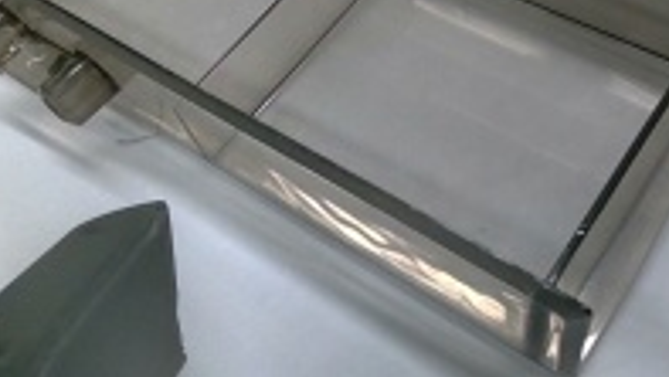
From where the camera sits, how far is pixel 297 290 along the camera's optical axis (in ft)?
0.432

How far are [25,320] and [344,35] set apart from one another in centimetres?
10.5

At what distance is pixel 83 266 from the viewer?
0.080 m

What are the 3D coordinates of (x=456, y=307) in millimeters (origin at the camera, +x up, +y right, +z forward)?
(-20, 21, 124)

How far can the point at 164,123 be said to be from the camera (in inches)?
5.92

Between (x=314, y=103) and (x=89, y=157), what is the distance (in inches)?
1.85

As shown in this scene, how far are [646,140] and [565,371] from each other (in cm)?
3.9

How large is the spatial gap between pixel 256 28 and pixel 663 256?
0.321ft

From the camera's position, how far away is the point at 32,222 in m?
0.150

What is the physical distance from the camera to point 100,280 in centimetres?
7.7

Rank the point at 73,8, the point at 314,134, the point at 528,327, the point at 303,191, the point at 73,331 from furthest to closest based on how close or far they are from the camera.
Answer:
1. the point at 73,8
2. the point at 314,134
3. the point at 303,191
4. the point at 528,327
5. the point at 73,331

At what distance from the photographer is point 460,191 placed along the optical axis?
13.5 centimetres

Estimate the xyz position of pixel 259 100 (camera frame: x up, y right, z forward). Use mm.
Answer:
(18, -15, 155)

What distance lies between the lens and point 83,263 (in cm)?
8.0

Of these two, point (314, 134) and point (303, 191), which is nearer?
point (303, 191)

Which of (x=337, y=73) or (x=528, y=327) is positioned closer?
(x=528, y=327)

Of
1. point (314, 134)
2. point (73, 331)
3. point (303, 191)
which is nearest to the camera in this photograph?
point (73, 331)

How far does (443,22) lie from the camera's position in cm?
15.7

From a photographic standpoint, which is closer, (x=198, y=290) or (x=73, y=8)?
(x=198, y=290)

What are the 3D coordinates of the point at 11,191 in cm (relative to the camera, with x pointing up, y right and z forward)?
(-0.1, -6.4, 15.5)

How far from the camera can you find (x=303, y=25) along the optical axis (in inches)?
6.45

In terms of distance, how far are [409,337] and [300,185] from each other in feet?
0.103

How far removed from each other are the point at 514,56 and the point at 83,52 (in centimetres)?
8.3
